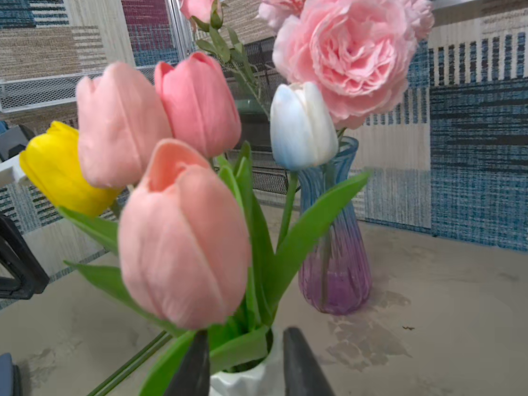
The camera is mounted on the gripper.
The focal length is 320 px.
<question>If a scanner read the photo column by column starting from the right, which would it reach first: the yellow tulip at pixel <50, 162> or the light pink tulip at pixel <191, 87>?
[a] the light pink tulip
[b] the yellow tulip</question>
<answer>a</answer>
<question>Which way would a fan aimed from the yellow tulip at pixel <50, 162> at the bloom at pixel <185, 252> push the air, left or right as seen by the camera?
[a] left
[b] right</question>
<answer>b</answer>
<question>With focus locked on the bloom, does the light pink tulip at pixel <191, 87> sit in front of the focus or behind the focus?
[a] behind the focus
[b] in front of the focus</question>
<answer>a</answer>
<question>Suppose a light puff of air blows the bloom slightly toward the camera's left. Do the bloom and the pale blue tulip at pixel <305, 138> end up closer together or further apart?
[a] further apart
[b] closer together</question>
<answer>a</answer>
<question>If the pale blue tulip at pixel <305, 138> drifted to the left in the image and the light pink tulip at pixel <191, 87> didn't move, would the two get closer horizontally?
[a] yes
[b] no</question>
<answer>a</answer>
